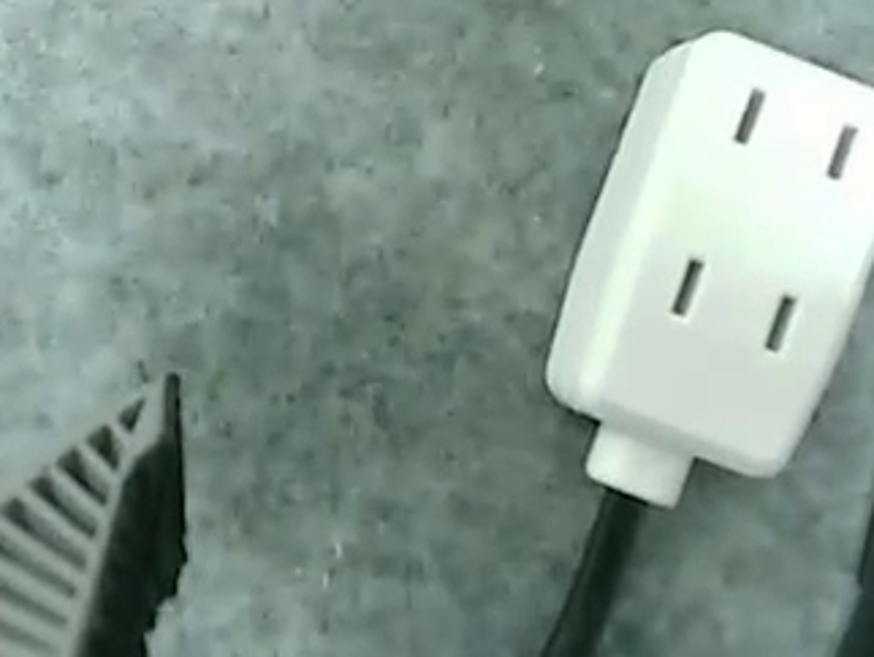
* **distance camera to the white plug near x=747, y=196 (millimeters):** 148
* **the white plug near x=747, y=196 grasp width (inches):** 1.3
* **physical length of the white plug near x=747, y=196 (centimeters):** 5.7
